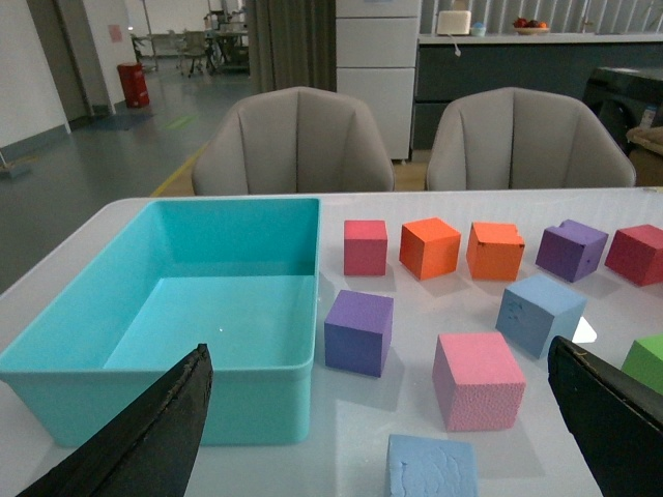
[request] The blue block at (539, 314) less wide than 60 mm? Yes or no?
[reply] no
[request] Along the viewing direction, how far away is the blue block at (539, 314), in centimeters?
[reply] 41.9
